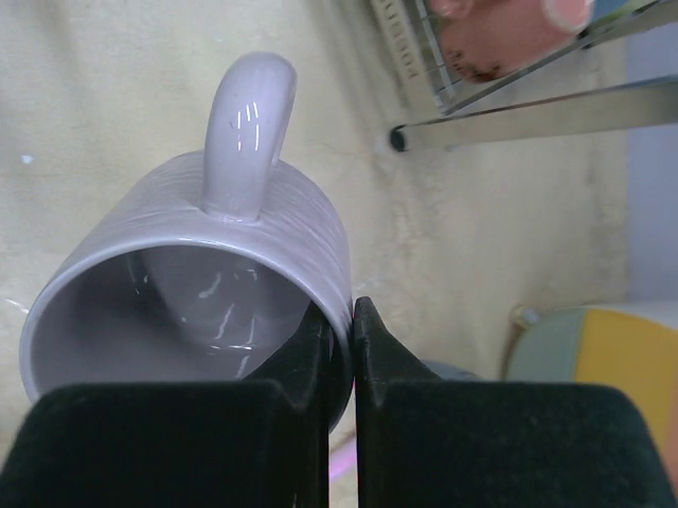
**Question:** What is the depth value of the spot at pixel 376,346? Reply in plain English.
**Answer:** Maybe 3.8 in.

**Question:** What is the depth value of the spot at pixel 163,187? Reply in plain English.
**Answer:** Maybe 4.7 in.

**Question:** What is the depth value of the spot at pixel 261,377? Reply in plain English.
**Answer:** Maybe 3.2 in.

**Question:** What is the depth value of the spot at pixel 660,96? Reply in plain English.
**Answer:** Maybe 7.2 in.

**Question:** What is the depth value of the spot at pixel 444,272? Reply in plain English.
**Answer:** Maybe 16.7 in.

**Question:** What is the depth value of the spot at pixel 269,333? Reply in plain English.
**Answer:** Maybe 6.4 in.

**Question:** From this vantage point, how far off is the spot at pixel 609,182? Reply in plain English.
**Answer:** 20.0 in from the camera.

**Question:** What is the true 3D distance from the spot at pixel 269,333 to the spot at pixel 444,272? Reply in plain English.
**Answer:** Roughly 11.5 in in a straight line.

